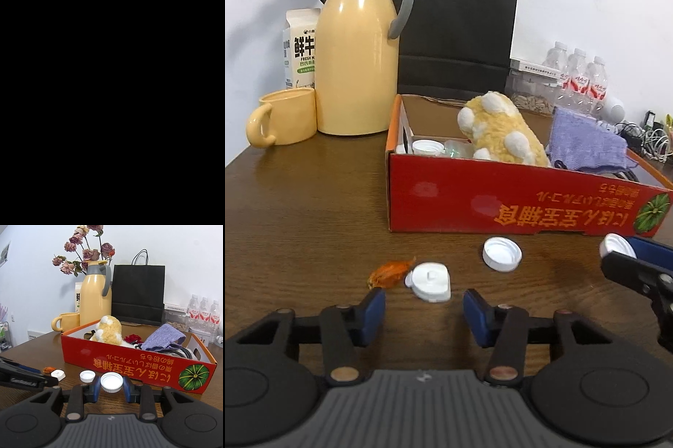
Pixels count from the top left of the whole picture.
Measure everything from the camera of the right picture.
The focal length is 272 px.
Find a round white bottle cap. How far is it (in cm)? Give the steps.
Location: (501, 254)
Edges: (482, 248), (520, 261)
Size in pixels = √((520 − 482)² + (261 − 248)²) = 40 px
Actual size ≈ 3.1 cm
Distance from the camera = focal length × actual size / size in pixels = 272 × 3.1 / 40 = 21.1 cm
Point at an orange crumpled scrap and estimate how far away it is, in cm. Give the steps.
Location: (389, 274)
Edges: (368, 286), (415, 261)
Size in pixels = √((415 − 368)² + (286 − 261)²) = 53 px
Actual size ≈ 3.8 cm
Distance from the camera = focal length × actual size / size in pixels = 272 × 3.8 / 53 = 19.5 cm
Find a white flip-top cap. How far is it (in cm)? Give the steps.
Location: (429, 282)
Edges: (406, 283), (449, 281)
Size in pixels = √((449 − 406)² + (283 − 281)²) = 43 px
Actual size ≈ 2.9 cm
Distance from the camera = focal length × actual size / size in pixels = 272 × 2.9 / 43 = 18.3 cm
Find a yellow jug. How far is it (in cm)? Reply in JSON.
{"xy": [354, 58], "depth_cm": 33.0}
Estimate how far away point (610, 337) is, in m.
0.07
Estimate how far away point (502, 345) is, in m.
0.07
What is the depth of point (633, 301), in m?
0.18
